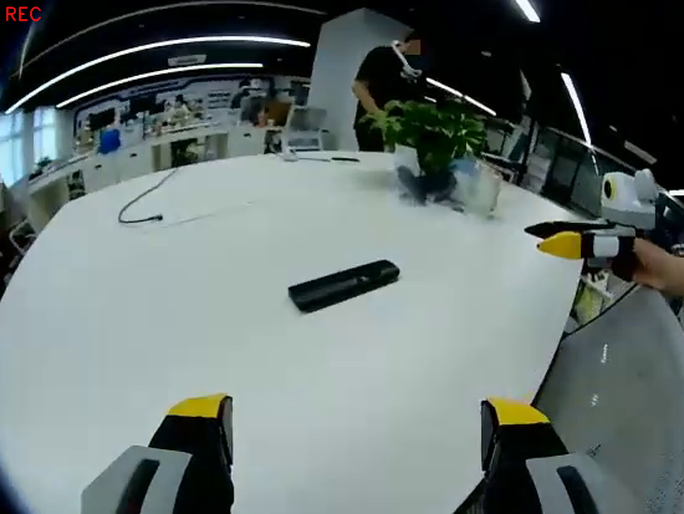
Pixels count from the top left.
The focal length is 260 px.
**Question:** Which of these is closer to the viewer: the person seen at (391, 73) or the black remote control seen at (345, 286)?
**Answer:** the black remote control

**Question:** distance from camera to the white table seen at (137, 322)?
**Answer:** 23.2 centimeters

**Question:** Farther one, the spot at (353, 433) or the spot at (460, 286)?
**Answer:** the spot at (460, 286)

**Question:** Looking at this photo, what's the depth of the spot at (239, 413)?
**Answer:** 17.4 centimeters

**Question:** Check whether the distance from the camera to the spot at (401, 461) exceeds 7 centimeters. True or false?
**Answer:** true

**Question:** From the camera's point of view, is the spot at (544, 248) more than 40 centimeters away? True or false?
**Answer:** false

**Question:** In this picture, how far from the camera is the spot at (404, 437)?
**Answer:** 16.8 centimeters

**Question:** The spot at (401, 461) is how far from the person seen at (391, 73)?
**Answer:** 178.6 centimeters

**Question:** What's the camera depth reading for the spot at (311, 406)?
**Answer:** 19.0 centimeters

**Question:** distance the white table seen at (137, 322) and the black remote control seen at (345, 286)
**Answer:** 26.0 centimeters

